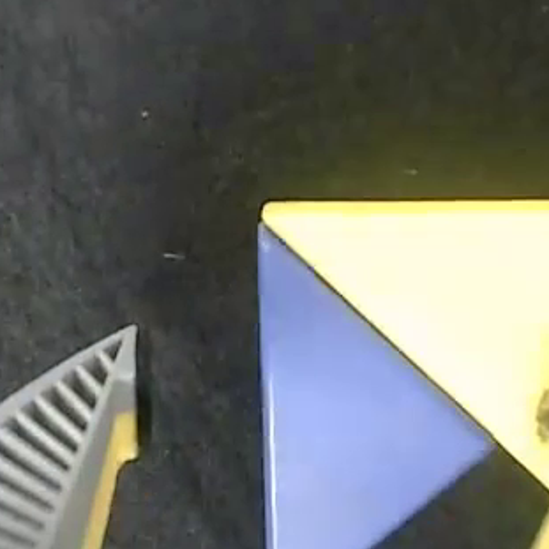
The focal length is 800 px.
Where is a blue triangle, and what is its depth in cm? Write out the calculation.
Location: (364, 440)
Edge pixels: (264, 424), (469, 418)
Apparent span = sqrt((469 - 264)^2 + (424 - 418)^2) = 205 px
True span: about 2.9 cm
Distance = focal length * true span / apparent span = 800 * 2.9 / 205 = 11.3 cm
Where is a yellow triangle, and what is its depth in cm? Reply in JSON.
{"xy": [502, 299], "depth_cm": 11.0}
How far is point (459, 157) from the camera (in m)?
0.106
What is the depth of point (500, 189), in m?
0.107
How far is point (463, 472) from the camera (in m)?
0.118
